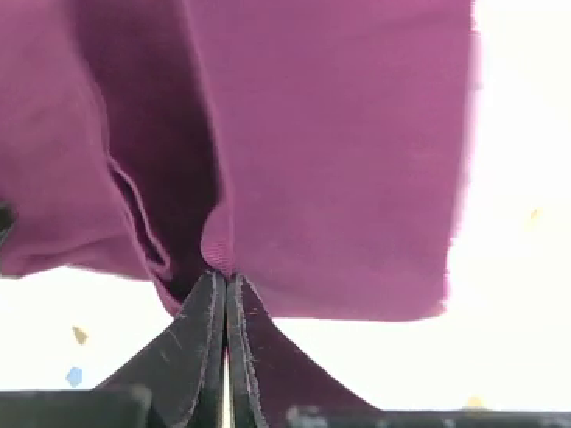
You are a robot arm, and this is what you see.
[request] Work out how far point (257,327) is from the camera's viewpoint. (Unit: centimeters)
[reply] 10.7 cm.
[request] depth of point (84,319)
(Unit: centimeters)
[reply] 32.2 cm.
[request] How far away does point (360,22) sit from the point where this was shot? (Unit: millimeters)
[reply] 265 mm.
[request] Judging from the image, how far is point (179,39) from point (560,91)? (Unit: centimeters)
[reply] 17.0 cm.
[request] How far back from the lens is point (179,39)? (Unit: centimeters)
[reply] 26.9 cm.
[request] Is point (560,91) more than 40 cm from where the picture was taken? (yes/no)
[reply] No.
